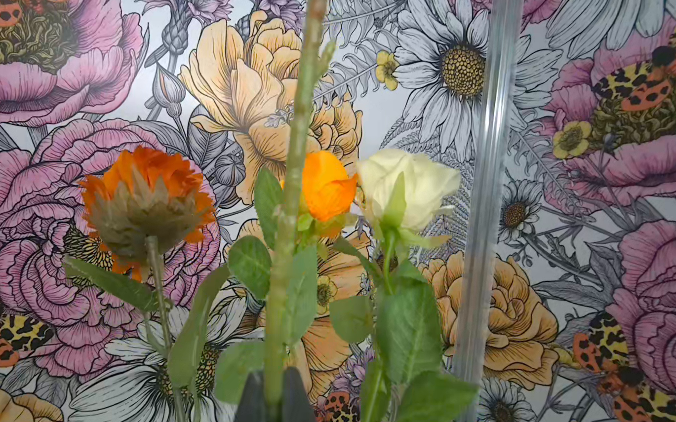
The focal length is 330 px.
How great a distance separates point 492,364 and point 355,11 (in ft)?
2.30

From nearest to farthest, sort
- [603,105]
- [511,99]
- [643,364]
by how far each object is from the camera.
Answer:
1. [643,364]
2. [603,105]
3. [511,99]

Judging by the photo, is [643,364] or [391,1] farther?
[391,1]

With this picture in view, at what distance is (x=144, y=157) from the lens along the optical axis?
19.0 centimetres

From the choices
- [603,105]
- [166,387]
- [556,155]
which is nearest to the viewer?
[166,387]

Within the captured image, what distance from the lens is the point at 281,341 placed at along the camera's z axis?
75mm

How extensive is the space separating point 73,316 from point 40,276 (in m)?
0.07

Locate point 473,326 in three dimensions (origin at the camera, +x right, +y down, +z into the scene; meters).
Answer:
(0.270, 0.226, 0.773)

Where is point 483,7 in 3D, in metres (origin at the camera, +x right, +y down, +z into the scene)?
(0.294, -0.402, 0.760)

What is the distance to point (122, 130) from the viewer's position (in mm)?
440

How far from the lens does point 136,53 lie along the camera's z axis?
17.45 inches

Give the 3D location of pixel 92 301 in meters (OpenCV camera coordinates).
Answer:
(-0.363, 0.126, 0.434)

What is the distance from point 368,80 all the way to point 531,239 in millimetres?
413

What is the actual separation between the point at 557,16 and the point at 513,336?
1.855 ft

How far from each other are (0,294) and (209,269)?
0.28m

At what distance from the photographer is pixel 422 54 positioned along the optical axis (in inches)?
27.39

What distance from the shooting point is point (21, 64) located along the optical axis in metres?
0.37

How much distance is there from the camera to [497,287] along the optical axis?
75.5 centimetres

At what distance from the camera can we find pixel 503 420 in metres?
0.73

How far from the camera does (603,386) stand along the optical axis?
0.60 metres

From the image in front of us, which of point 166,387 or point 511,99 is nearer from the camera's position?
point 166,387

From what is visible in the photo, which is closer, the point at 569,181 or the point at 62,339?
the point at 62,339

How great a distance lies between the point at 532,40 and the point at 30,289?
3.155 ft
